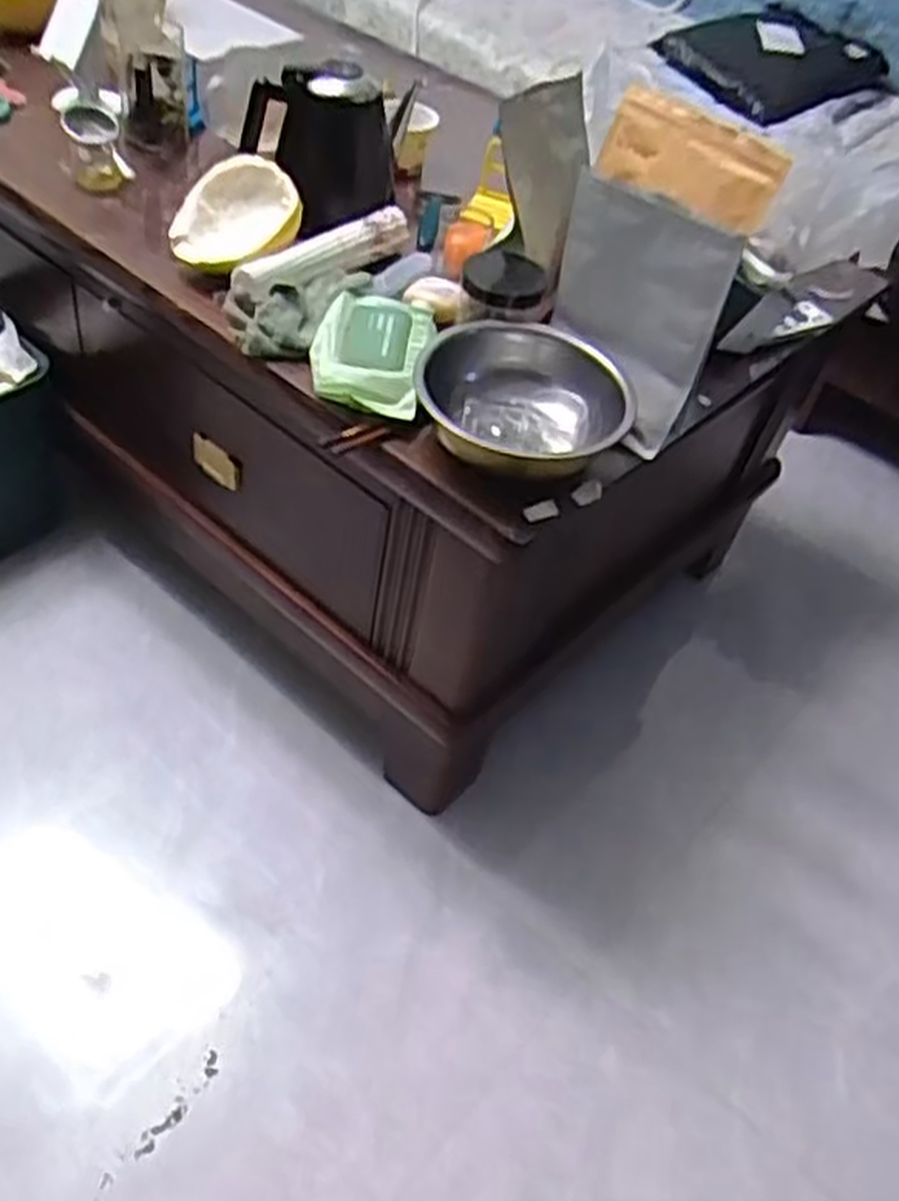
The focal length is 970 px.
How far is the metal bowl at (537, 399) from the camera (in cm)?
89.5
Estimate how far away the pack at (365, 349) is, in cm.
95.0
